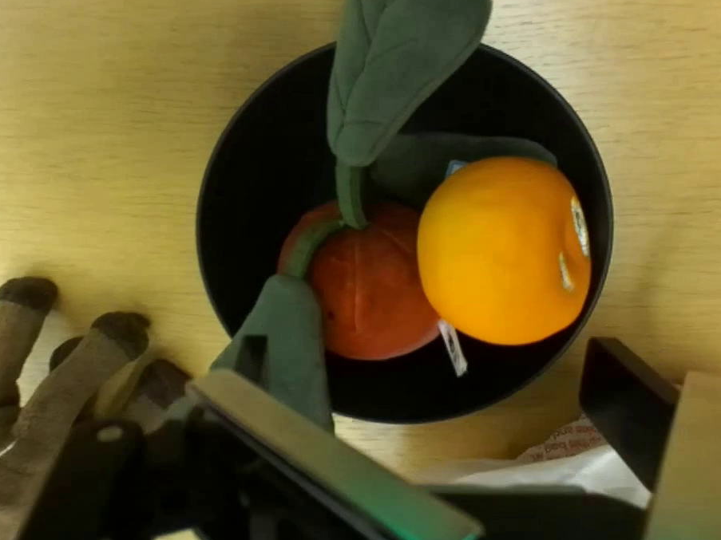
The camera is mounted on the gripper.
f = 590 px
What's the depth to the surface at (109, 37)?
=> Approximately 29cm
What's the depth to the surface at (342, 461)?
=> Approximately 9cm
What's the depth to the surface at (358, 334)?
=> Approximately 25cm
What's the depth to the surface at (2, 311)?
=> Approximately 31cm
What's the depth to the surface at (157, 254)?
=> Approximately 33cm
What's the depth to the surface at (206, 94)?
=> Approximately 30cm
